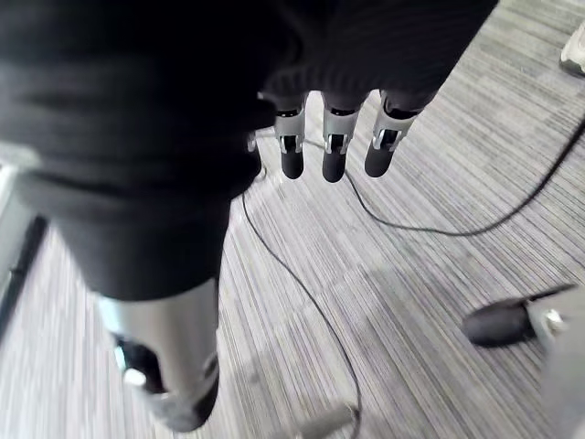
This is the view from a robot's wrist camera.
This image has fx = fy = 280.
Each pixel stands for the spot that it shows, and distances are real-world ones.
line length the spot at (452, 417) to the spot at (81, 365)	1103 millimeters
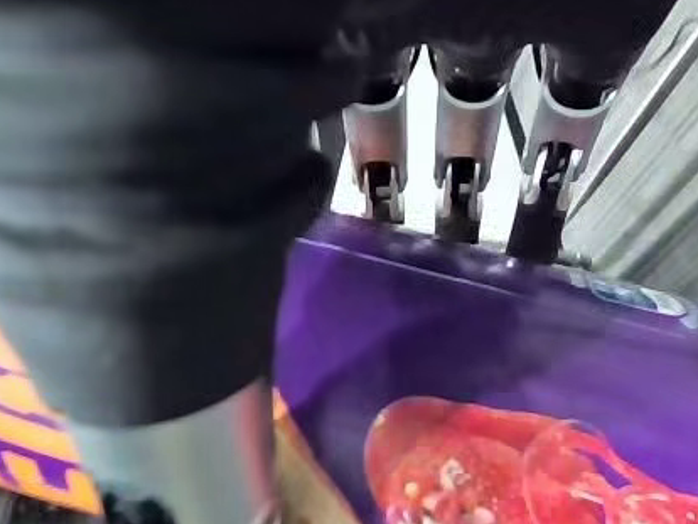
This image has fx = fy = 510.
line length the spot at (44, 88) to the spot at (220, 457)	47 millimeters
